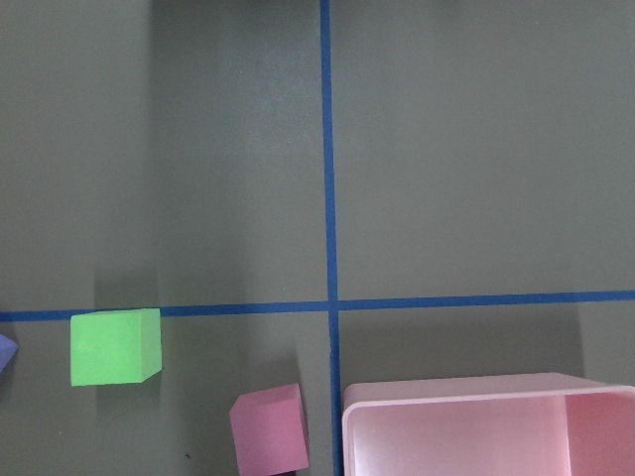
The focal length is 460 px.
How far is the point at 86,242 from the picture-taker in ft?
1.518

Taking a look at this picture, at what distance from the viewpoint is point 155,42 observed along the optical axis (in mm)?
482

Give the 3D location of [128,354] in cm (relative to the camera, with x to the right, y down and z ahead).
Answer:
(-16.4, 10.3, 39.7)

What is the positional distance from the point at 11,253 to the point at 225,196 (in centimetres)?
22.2

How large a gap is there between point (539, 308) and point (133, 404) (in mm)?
419

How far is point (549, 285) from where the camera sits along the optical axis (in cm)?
47.1

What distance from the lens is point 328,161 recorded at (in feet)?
1.562

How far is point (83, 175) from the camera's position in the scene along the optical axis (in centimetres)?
46.8

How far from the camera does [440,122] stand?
19.00 inches

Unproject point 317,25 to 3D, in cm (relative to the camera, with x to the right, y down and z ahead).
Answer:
(-0.1, -22.5, 48.8)

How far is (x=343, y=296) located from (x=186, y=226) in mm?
176

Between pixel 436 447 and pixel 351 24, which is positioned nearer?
pixel 436 447

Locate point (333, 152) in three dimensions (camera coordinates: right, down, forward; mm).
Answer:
(17, -88, 477)

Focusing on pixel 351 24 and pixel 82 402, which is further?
pixel 351 24

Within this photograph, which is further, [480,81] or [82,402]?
[480,81]

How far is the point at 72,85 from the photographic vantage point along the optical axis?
47.6 cm

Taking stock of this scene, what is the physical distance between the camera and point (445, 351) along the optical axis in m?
0.463

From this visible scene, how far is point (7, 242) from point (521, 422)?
1.798 ft

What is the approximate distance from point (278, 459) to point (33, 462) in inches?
9.87

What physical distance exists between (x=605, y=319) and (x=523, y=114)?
23.0 centimetres

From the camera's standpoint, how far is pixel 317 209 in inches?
18.57
